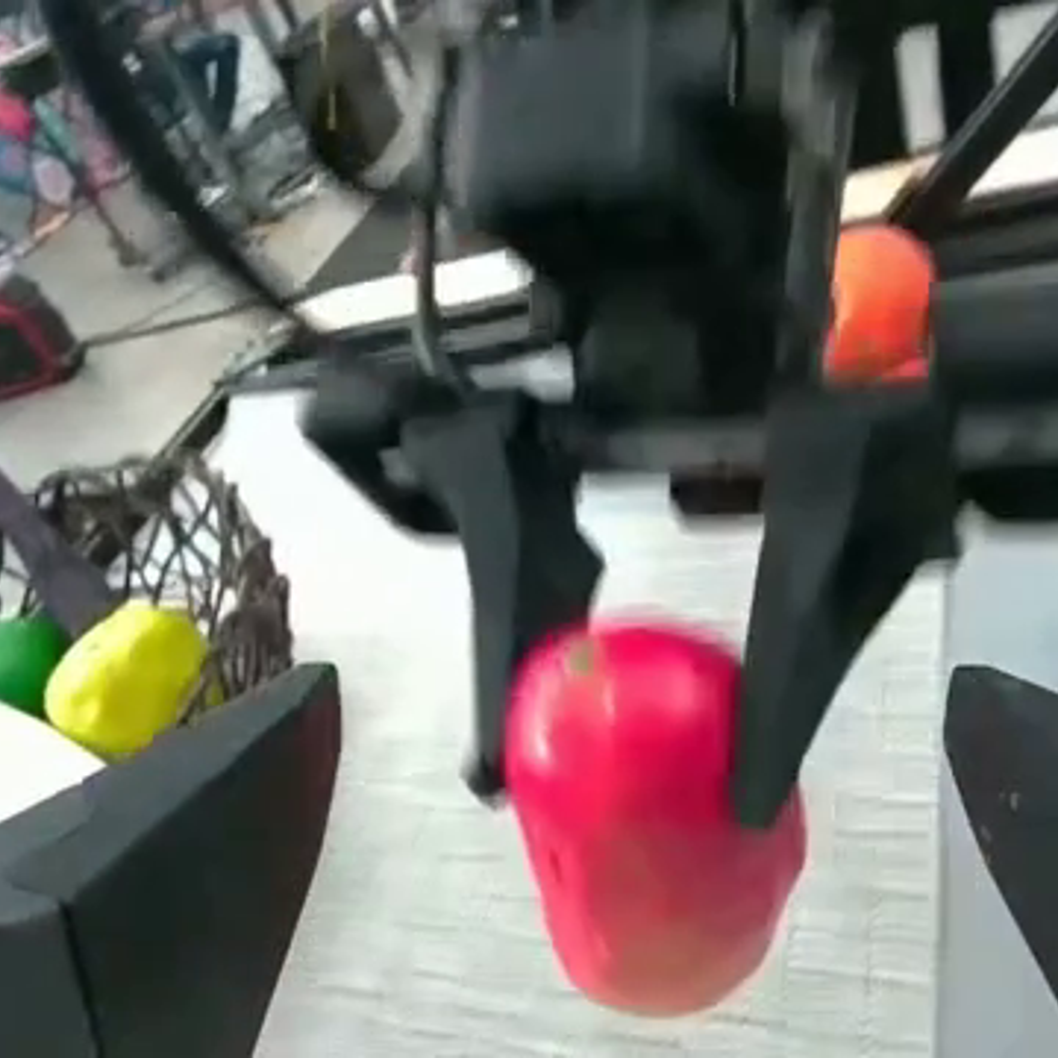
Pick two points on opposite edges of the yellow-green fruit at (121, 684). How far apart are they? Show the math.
True size ≈ 6.7 cm
Endpoints: (81, 742), (173, 613)
Size in pixels = √((173 − 81)² + (742 − 613)²) = 158 px
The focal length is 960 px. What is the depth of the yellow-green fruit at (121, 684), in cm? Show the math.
Distance from the camera = focal length × true size / size in pixels = 960 × 6.7 / 158 = 40.7 cm
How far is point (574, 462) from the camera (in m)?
0.22
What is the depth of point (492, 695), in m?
0.20
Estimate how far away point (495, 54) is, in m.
0.16
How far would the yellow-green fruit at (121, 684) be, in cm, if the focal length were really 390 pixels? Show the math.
Distance from the camera = focal length × true size / size in pixels = 390 × 6.7 / 158 = 16.5 cm
